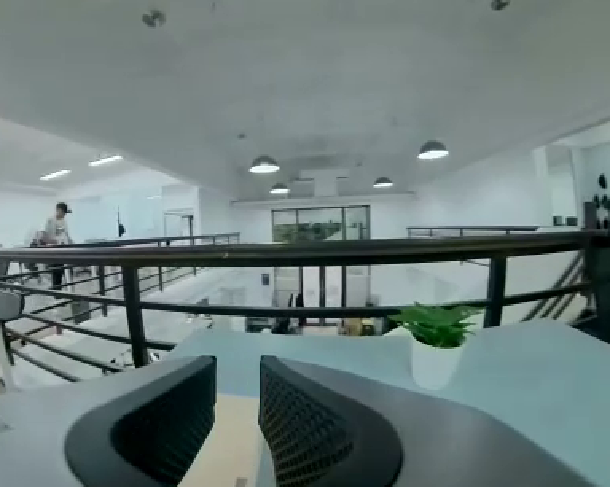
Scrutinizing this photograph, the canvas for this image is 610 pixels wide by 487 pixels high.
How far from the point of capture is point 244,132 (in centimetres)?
423.6

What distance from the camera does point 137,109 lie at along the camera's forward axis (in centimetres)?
229.9

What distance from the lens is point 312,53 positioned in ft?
8.974

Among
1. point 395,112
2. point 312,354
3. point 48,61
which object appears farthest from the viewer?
point 395,112

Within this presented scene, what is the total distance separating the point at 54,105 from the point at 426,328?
3016 millimetres

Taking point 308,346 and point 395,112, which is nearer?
point 308,346

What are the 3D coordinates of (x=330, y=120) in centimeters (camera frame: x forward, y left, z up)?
(427.9, -54.9, 224.7)

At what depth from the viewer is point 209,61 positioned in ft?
7.912

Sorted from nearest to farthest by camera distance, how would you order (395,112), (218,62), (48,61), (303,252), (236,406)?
(236,406) < (303,252) < (48,61) < (218,62) < (395,112)

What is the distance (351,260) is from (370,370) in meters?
0.348

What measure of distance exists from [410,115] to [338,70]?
1790 millimetres

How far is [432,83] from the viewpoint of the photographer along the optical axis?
3.407m

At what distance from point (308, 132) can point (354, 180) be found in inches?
82.87

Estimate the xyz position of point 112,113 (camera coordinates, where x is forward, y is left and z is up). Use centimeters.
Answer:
(197.5, 211.2, 155.1)

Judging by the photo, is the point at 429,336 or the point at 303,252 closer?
the point at 429,336

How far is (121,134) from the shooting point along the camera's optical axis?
2250 mm

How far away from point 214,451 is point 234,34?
130.64 inches

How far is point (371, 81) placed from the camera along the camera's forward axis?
11.166ft

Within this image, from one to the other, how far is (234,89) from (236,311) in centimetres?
344.9

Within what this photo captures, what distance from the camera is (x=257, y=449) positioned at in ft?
0.756

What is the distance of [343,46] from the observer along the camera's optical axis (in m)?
2.694

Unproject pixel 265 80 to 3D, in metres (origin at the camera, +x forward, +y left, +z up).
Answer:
(3.040, 0.448, 2.329)

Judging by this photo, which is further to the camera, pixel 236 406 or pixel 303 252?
pixel 303 252
